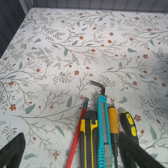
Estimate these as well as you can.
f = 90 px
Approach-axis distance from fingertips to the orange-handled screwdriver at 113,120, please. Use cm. 9.9cm
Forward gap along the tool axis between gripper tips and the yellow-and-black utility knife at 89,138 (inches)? 2.9in
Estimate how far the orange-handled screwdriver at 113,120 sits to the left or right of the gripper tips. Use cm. 10.1cm to the right
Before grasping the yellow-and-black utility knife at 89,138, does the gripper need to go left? nope
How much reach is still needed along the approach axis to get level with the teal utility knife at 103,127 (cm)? 9.3cm
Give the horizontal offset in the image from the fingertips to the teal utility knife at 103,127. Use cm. 7.9cm to the right
